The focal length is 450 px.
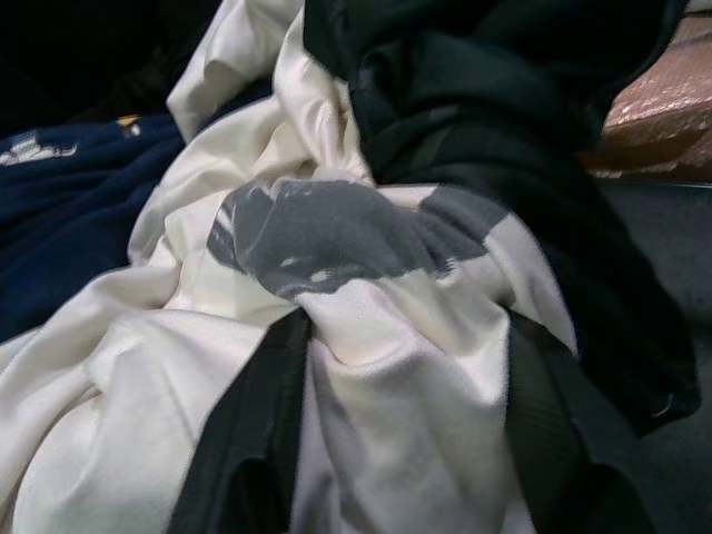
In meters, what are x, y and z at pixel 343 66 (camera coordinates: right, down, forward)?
(-0.005, -0.068, 0.158)

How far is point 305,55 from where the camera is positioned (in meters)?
0.181

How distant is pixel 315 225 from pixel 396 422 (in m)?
0.046

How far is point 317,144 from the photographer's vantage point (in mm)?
163

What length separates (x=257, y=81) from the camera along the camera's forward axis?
255 mm

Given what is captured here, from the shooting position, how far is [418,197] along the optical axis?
11.2 centimetres

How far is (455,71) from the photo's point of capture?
0.132 m

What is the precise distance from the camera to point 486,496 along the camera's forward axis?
91 millimetres

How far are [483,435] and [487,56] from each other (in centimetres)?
10.5

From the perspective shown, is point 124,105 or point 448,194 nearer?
point 448,194

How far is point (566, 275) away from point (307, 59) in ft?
0.419

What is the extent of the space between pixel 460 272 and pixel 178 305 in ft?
0.296

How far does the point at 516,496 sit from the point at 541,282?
0.155 feet

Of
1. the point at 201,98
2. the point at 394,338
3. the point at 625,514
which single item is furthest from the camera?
the point at 201,98

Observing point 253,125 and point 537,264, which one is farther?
point 253,125

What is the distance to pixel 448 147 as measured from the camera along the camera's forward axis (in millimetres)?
130

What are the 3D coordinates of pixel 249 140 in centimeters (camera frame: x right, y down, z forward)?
(-4.5, -5.0, 18.9)

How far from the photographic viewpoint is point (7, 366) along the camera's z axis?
124 millimetres

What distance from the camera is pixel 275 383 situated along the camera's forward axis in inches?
3.03

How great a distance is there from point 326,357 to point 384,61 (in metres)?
0.099

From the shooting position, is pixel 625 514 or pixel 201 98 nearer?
pixel 625 514

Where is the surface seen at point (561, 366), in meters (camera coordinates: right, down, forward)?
(0.038, 0.019, 0.082)

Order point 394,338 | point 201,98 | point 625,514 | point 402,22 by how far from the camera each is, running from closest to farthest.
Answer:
point 625,514
point 394,338
point 402,22
point 201,98
